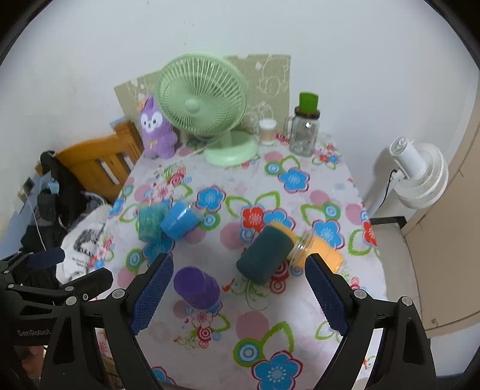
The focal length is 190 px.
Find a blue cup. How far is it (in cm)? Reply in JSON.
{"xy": [182, 218], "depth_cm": 36.3}
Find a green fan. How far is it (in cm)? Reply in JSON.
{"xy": [200, 91], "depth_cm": 31.1}
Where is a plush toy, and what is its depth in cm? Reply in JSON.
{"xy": [159, 137], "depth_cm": 53.1}
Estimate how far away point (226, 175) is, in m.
0.505
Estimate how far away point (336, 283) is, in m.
0.078
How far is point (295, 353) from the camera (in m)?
0.231
